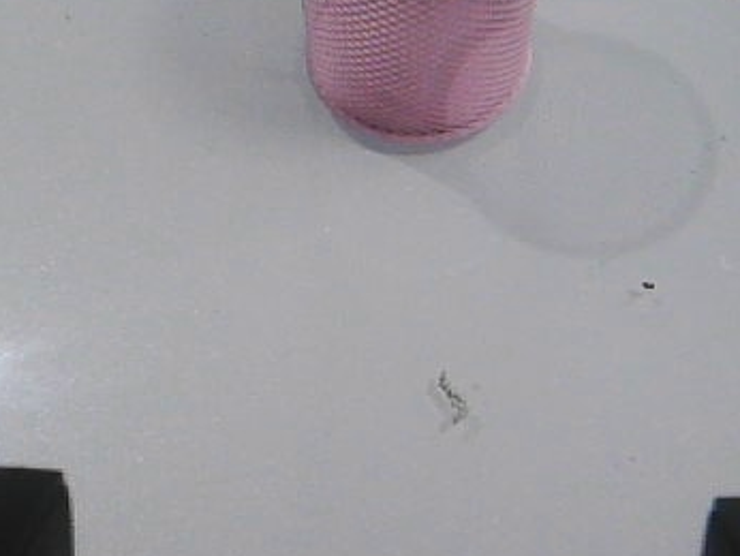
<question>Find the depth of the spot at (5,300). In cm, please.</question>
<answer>34.7 centimetres</answer>
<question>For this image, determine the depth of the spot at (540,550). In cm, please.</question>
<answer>30.3 centimetres</answer>
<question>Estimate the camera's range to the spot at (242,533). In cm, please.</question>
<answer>30.9 centimetres</answer>
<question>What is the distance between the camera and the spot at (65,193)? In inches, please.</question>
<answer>14.3 inches</answer>
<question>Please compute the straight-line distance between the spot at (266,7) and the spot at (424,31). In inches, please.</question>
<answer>4.0 inches</answer>
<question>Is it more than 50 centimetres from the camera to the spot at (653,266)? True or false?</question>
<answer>false</answer>
